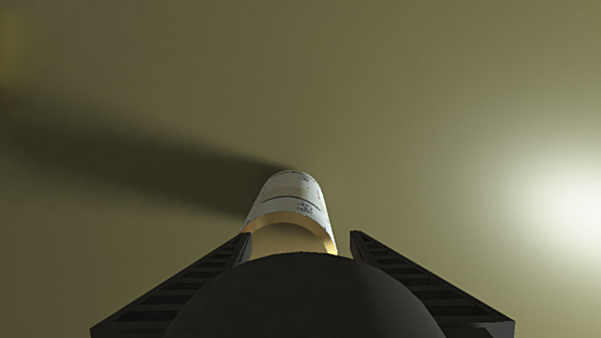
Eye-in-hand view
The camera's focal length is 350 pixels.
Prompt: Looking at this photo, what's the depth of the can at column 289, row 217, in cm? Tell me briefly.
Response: 16.4 cm from the camera.

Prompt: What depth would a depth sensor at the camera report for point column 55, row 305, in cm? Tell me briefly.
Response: About 31.4 cm from the camera.

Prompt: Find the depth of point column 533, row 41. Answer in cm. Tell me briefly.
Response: 27.7 cm.

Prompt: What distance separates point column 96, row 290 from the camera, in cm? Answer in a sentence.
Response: The depth is 31.2 cm.

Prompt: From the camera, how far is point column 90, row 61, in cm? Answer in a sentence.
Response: I'd say 28.1 cm.

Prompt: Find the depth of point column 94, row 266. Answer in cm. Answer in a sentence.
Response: I'd estimate 30.8 cm.

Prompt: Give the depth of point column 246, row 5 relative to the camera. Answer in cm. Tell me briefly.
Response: About 27.4 cm.

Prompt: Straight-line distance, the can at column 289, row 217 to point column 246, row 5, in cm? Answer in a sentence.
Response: It's about 19.1 cm.

